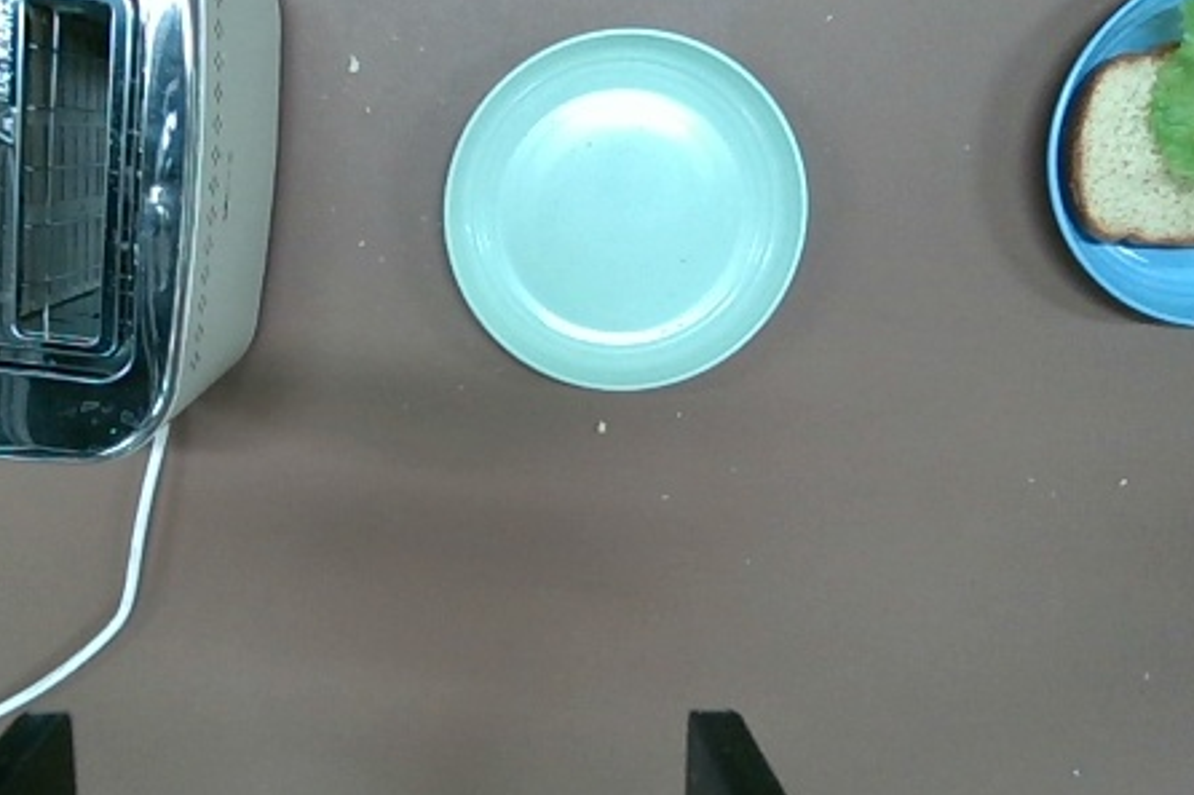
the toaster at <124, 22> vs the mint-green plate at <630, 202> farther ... mint-green plate
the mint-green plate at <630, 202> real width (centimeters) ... 19.8
